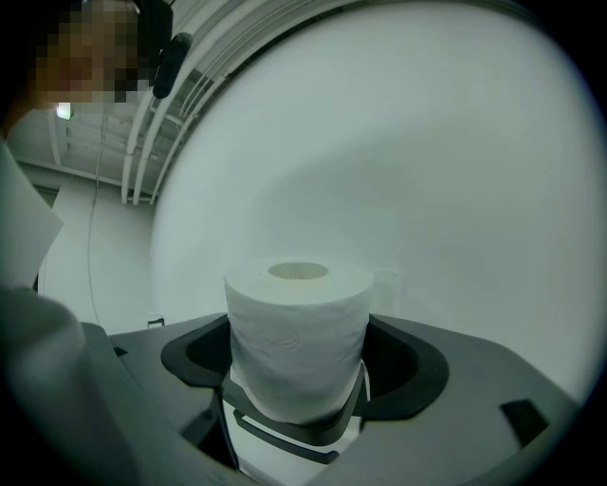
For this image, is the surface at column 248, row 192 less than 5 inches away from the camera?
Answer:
no
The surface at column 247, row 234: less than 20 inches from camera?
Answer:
yes
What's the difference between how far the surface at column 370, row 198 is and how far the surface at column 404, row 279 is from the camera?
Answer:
0.9 inches
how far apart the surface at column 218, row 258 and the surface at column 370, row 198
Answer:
11.3 inches
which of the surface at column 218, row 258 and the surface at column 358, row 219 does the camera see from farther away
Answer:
the surface at column 218, row 258
